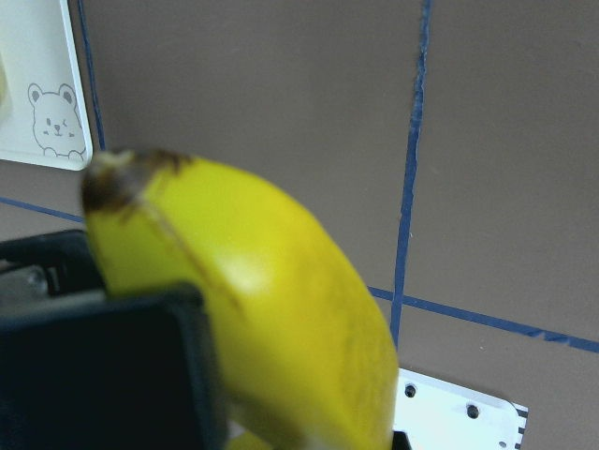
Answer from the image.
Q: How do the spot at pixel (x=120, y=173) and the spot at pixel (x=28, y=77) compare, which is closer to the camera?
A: the spot at pixel (x=120, y=173)
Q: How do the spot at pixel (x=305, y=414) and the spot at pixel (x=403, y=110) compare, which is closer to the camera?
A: the spot at pixel (x=305, y=414)
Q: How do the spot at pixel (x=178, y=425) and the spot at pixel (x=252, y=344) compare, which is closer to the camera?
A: the spot at pixel (x=178, y=425)
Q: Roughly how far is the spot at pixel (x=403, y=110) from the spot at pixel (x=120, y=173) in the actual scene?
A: 317 mm
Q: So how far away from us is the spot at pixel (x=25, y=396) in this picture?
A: 64 mm
